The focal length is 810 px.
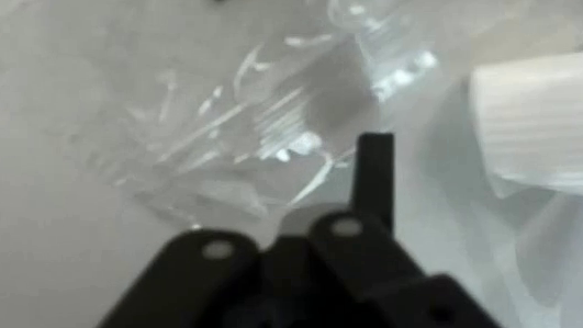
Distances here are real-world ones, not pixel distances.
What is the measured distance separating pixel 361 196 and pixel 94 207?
6.6 centimetres

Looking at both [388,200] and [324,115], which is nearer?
[388,200]

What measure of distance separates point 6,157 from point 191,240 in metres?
0.063

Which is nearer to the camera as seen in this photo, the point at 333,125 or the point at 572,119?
the point at 572,119

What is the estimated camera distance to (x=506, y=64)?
154 millimetres

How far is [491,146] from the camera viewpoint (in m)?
0.148

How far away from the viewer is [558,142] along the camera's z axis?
0.144m

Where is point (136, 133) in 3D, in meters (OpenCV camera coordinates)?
(-0.030, -0.006, 0.164)

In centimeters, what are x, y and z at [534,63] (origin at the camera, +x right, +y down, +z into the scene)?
(4.7, -2.0, 15.1)

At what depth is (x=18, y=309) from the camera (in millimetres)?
192

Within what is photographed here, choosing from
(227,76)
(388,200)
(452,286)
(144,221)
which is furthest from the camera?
(144,221)

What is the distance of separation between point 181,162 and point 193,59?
2.5cm

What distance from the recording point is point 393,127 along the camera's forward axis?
6.71 inches

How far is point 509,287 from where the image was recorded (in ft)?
0.684

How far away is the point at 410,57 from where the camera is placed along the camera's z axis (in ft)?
0.522

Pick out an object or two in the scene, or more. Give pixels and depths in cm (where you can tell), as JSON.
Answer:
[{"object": "small white ribbed cup", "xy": [552, 124], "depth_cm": 14.4}, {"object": "clear packet", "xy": [292, 60]}]

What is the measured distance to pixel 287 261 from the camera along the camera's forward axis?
12.5 cm

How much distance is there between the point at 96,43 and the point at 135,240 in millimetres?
51
